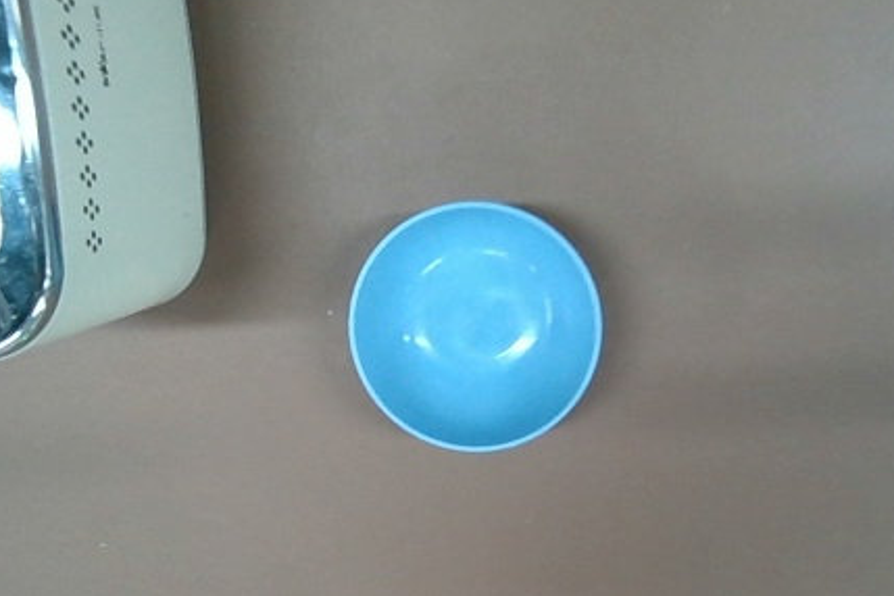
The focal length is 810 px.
Would the blue bowl make it through a 0.32 meters-wide passage? True or false?
True
